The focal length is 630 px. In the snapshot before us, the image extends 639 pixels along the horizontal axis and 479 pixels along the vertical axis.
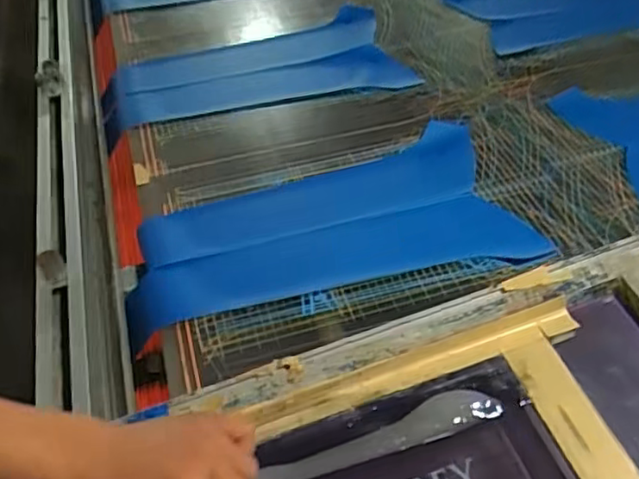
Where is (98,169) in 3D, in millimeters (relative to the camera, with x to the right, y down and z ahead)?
(-334, -106, 957)

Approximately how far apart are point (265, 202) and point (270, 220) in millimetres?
36

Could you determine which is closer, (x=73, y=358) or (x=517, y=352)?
(x=517, y=352)

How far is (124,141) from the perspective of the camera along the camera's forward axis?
90.2 centimetres

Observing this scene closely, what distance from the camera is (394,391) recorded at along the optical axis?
1.898 ft

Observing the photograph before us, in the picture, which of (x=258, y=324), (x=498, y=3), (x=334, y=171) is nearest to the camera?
(x=258, y=324)

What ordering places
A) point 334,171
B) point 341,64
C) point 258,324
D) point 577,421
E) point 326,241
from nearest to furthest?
1. point 577,421
2. point 258,324
3. point 326,241
4. point 334,171
5. point 341,64

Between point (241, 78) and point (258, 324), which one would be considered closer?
point (258, 324)

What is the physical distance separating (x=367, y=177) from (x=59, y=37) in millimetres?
813

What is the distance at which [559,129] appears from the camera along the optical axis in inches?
32.89

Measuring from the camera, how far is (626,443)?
0.508 m

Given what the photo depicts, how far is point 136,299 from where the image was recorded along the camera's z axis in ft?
2.371

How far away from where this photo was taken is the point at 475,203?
0.761 metres

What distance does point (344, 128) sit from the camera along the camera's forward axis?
33.75 inches

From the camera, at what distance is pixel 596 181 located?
0.773m

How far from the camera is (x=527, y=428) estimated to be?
1.749 ft

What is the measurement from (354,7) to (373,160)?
34.6 cm

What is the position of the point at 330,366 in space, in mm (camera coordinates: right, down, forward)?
(10, 115, 570)

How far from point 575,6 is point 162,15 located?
0.722 metres

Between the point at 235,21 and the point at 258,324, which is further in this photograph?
the point at 235,21

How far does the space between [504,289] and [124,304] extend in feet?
1.410

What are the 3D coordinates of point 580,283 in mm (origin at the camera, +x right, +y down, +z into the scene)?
(245, 42, 585)

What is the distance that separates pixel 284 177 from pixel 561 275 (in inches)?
14.83
